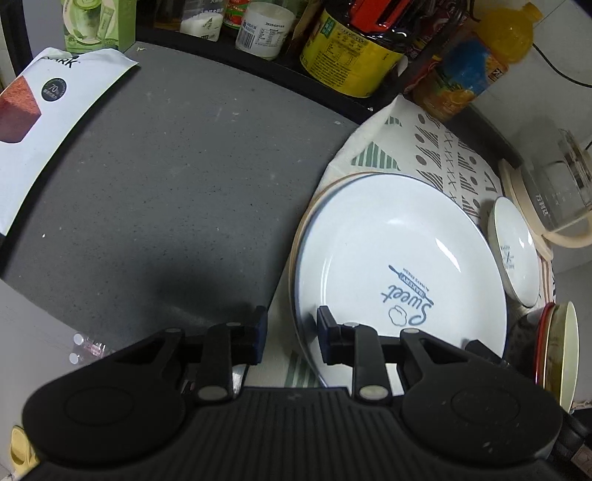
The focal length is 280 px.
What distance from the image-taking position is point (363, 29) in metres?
0.196

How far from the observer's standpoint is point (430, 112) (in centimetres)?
37.3

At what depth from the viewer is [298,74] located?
10.31 inches

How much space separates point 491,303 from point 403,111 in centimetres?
28.5

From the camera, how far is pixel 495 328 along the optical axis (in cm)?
20.2

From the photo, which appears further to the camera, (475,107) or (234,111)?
(475,107)

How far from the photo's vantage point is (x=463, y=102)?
1.086 ft

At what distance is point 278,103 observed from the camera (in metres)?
0.268

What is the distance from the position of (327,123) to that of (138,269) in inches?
9.43

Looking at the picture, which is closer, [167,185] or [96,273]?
[96,273]

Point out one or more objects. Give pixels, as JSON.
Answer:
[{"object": "tan-rimmed plate", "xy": [306, 218]}]

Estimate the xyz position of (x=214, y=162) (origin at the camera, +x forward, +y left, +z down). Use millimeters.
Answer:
(219, 69, -72)

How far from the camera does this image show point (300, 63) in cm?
27.3

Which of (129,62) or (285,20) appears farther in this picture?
(285,20)

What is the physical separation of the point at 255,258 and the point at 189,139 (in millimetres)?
121

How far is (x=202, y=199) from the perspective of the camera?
0.206 meters

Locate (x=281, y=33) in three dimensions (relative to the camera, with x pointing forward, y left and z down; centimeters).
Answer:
(23.7, 1.5, -23.6)

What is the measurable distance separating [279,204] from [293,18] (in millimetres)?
221
